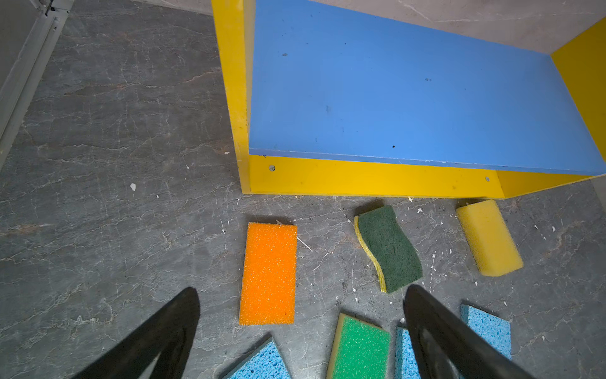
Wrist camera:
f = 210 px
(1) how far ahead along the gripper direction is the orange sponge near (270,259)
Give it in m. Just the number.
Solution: 0.145
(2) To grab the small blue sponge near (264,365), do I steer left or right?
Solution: left
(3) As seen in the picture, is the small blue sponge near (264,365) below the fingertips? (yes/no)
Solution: yes
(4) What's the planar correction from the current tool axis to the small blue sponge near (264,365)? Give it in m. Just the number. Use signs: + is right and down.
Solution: (-0.046, 0.207)
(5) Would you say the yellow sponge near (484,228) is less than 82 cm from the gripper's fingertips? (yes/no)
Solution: yes
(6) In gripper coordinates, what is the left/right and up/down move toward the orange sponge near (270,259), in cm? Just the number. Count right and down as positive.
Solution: (-4.3, 12.5)
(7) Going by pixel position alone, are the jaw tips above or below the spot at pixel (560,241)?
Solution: below
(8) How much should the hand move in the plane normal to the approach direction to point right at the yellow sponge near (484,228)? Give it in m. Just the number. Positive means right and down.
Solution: (0.313, 0.143)
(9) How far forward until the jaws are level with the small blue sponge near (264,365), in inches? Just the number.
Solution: 2.8
